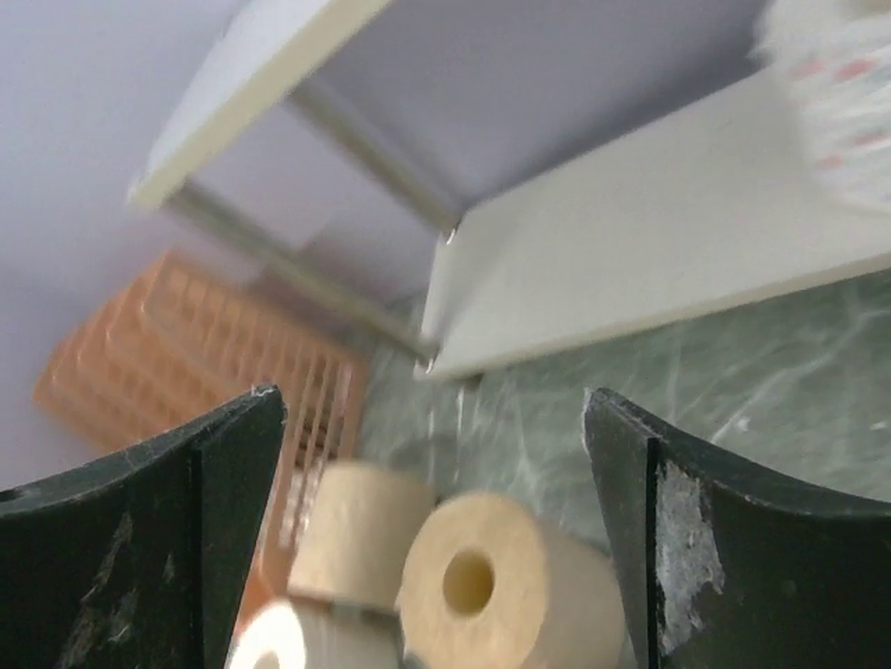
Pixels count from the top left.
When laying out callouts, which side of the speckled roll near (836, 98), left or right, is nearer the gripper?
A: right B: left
B: left
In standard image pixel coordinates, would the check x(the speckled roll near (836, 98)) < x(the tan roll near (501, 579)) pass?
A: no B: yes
A: no
